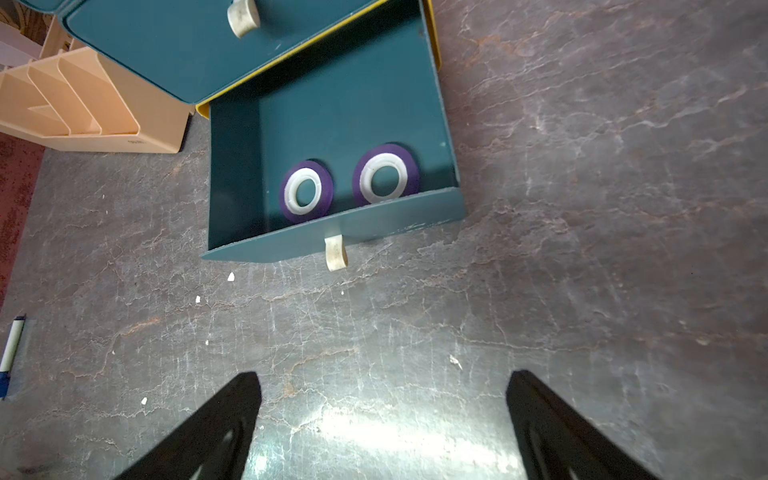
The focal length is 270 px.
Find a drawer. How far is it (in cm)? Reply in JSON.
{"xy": [348, 97], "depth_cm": 24.5}
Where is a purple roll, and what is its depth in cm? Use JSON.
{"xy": [308, 171], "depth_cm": 24.2}
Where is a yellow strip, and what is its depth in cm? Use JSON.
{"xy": [204, 109], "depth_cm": 21.8}
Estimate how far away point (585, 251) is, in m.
0.165
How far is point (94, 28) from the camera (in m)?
0.149
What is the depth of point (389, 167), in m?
0.220
